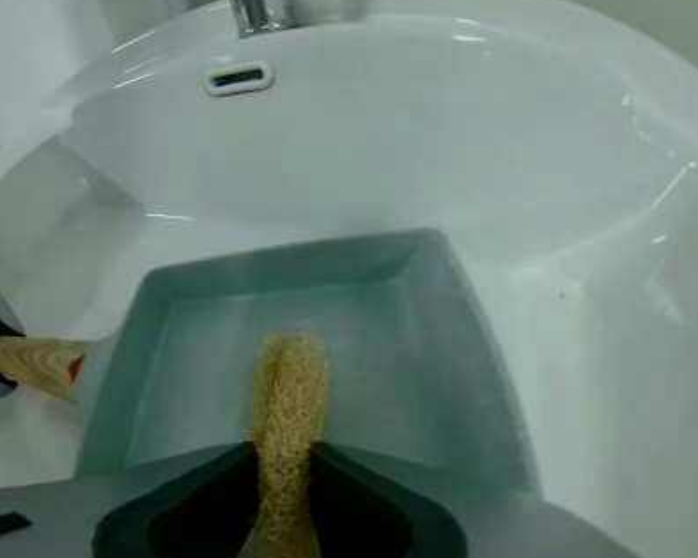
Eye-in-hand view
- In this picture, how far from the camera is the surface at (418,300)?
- 15 centimetres
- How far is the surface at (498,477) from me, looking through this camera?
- 8 centimetres
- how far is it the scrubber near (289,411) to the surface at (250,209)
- 17 centimetres
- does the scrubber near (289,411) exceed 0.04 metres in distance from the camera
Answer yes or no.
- yes
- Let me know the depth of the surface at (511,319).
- 16 centimetres
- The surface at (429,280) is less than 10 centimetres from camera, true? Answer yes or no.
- no
